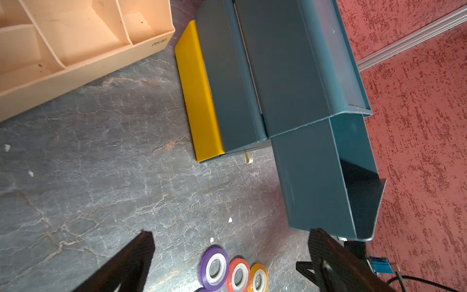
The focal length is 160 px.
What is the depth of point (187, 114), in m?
0.30
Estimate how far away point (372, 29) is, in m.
0.56
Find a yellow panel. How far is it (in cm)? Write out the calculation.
Position in the image: (199, 101)
Endpoints: (183, 33), (211, 158)
Size in pixels = √((211 − 183)² + (158 − 33)²) = 128 px
Physical size ≈ 19.3 cm
Depth = focal length × physical size ÷ size in pixels = 160 × 19.3 ÷ 128 = 24.1 cm
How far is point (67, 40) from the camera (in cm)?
18.0
